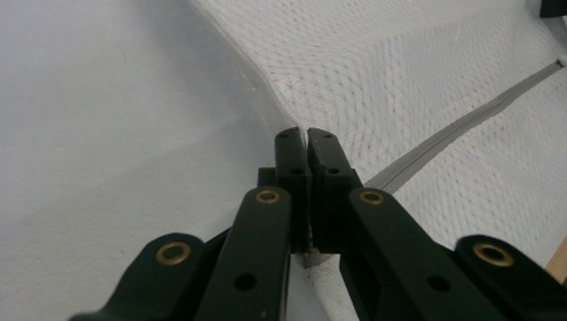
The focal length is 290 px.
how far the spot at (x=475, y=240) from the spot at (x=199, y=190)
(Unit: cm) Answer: approximately 9.8 centimeters
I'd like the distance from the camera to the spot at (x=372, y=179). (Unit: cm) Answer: approximately 14.9 centimeters
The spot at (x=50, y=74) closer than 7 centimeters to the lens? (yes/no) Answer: no
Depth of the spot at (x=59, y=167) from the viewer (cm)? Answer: approximately 10.8 centimeters
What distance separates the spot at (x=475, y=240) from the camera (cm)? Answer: approximately 6.4 centimeters
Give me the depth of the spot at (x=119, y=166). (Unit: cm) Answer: approximately 11.5 centimeters
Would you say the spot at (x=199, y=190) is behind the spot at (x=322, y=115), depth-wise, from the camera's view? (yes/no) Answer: no
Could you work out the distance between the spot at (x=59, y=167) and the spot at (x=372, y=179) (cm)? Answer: approximately 13.6 centimeters
